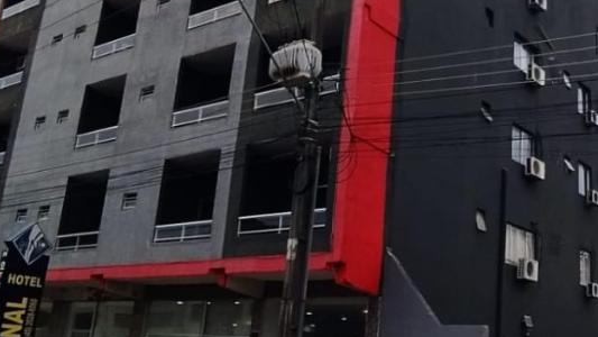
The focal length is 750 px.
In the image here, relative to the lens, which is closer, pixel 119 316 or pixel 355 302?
pixel 355 302

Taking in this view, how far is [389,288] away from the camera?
17.9 meters

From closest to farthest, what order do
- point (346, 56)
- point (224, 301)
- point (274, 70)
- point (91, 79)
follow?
point (274, 70), point (346, 56), point (224, 301), point (91, 79)

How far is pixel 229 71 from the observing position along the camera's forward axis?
24.7 metres

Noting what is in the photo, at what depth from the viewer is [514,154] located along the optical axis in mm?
23363

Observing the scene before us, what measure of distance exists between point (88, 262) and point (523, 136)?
14.4m

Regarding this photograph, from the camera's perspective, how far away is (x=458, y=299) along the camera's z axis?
20.2 metres

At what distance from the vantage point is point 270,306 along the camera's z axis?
20.6 meters

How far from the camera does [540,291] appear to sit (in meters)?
23.7

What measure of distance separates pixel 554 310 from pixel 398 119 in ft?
32.7

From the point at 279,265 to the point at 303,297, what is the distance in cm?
575

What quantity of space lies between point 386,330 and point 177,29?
12.3 metres

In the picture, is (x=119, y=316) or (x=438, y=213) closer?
(x=438, y=213)

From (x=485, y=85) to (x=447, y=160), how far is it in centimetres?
326

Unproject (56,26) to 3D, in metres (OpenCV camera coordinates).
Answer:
(-9.24, -5.58, 30.82)

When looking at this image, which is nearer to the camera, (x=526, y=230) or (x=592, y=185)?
(x=526, y=230)

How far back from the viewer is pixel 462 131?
21.2 metres

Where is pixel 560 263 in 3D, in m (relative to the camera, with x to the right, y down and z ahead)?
(9.04, 3.30, 25.05)

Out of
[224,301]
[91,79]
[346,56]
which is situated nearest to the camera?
[346,56]

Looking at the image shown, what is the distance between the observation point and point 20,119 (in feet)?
100

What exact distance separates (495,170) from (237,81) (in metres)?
8.14

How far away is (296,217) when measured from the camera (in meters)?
13.3

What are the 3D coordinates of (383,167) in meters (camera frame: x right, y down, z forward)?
(2.12, -0.02, 18.53)
